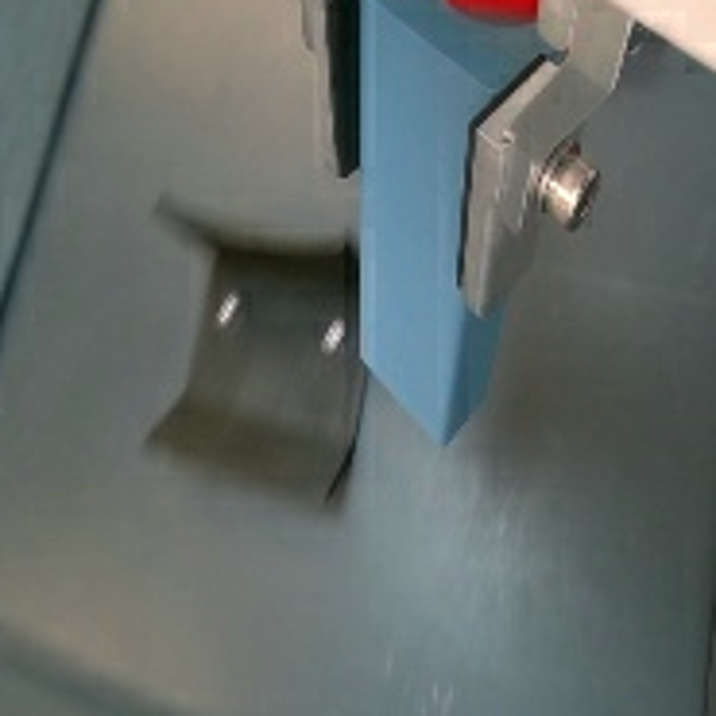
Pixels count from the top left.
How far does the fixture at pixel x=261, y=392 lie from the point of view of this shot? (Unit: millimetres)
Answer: The fixture at pixel x=261, y=392 sits about 388 mm away.
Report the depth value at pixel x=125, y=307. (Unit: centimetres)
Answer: About 43.7 cm from the camera.
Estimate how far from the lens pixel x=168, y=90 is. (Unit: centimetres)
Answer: 45.8 cm, roughly.
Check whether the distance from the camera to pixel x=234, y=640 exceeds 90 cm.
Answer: No
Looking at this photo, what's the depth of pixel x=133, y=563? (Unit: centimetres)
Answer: About 40.3 cm from the camera.
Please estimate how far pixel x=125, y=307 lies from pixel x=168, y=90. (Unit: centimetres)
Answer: approx 12.8 cm
